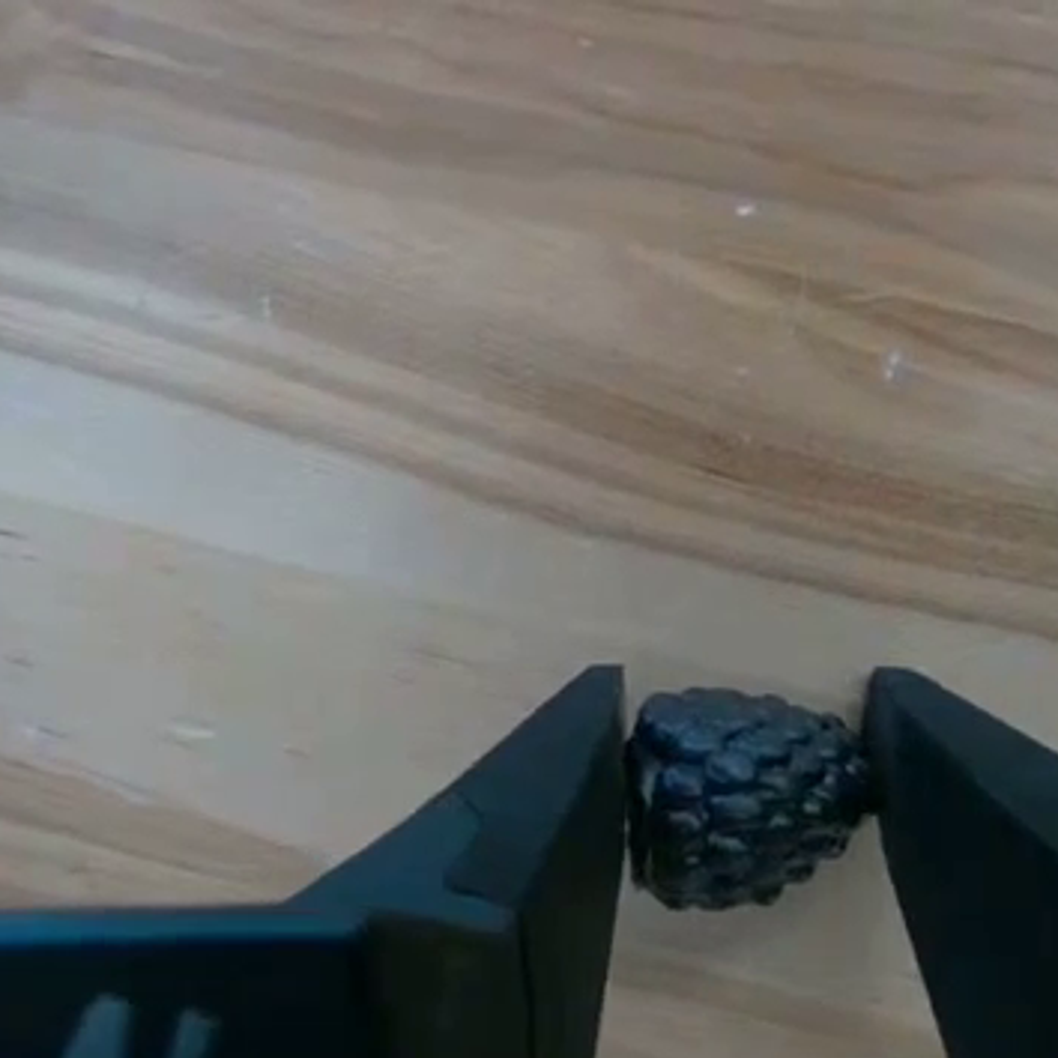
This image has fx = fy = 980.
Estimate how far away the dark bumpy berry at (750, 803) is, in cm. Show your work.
Physical size ≈ 2.1 cm
Edges: (750, 694), (750, 904)
Size in the image = 904 − 694 = 210 px
Depth = focal length × physical size / size in the image = 980 × 2.1 / 210 = 9.8 cm
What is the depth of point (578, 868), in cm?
7.4
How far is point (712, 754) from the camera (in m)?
0.098
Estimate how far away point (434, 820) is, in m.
0.071
